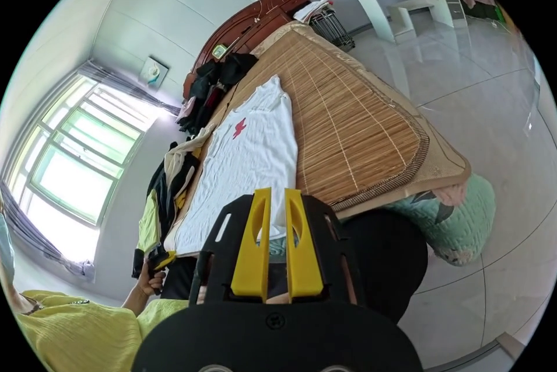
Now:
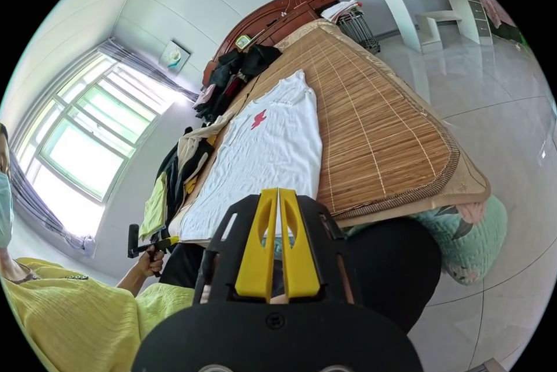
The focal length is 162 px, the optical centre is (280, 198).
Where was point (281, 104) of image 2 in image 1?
[259, 111]
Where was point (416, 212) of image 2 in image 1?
[390, 202]
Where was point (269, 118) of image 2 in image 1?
[249, 126]
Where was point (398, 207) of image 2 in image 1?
[372, 199]
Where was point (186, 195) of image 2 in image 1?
[177, 211]
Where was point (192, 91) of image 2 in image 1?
[174, 106]
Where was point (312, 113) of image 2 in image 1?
[288, 118]
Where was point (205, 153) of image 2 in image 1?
[192, 166]
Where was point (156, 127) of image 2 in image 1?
[141, 144]
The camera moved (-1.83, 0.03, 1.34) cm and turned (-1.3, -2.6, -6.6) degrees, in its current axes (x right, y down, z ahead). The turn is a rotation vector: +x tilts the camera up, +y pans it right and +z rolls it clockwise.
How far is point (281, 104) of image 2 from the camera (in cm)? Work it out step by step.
Same point in image 1: (259, 111)
Lens distortion: too large to triangulate
Depth ≈ 52.6 cm
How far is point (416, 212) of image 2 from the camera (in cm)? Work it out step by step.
Same point in image 1: (390, 202)
Lens distortion: too large to triangulate
Depth ≈ 14.1 cm
